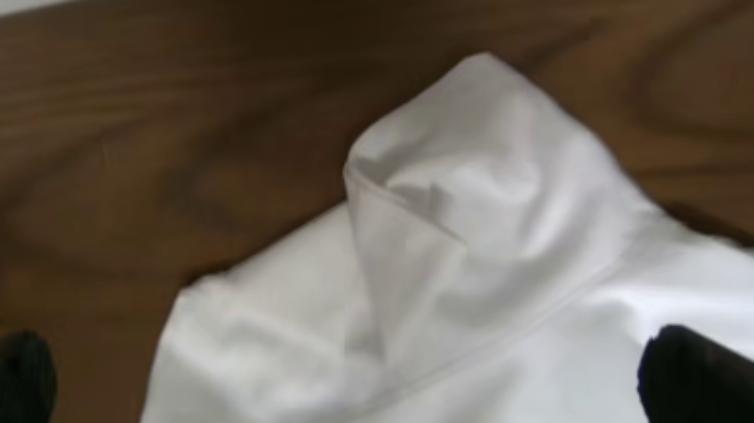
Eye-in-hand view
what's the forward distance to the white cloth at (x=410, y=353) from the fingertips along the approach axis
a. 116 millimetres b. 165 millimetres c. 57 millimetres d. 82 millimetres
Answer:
a
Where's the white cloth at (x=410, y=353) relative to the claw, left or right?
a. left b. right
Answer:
b
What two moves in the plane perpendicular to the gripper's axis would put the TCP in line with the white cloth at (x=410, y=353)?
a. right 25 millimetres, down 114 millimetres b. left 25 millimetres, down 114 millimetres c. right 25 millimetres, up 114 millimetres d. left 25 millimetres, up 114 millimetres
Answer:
a
